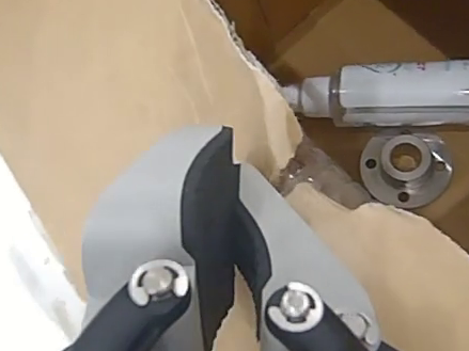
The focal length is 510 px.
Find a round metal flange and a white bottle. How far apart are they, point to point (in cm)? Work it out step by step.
Round metal flange: pixel (406, 169), depth ≈ 32.8 cm
White bottle: pixel (387, 95), depth ≈ 30.9 cm
Difference in the image plane ≈ 4.8 cm
Depth difference = 32.8 − 30.9 = 1.9 cm
Total distance = √(difference in the image plane² + depth difference²) = √(4.8² + 1.9²) = 5.2 cm
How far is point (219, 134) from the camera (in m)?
0.112
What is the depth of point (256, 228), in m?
0.107
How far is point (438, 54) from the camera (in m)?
0.342
